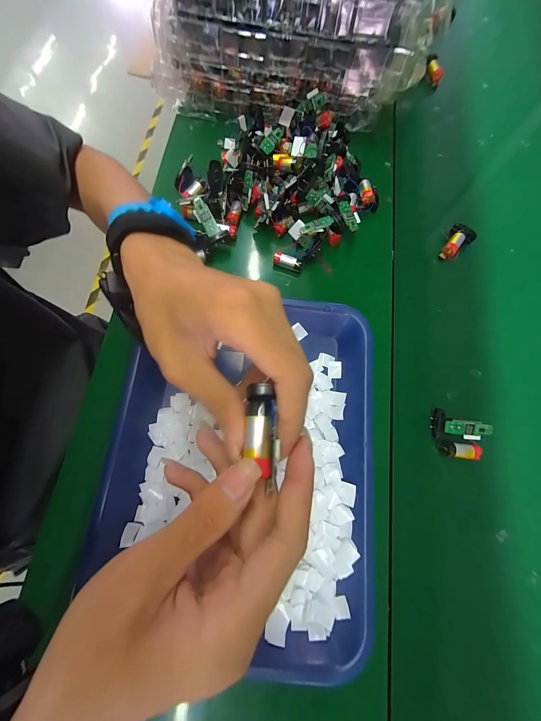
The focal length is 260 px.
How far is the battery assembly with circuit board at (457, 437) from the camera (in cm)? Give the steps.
Edge pixels: (430, 413), (491, 433)
Real span: about 7.0 cm
Span in the image = sqrt((491 - 430)^2 + (433 - 413)^2) = 64 px
Depth = focal length * real span / span in the image = 260 * 7.0 / 64 = 28.4 cm
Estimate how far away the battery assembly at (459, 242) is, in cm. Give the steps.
Edge pixels: (438, 258), (469, 227)
Real span: about 6.0 cm
Span in the image = sqrt((469 - 438)^2 + (258 - 227)^2) = 44 px
Depth = focal length * real span / span in the image = 260 * 6.0 / 44 = 35.5 cm
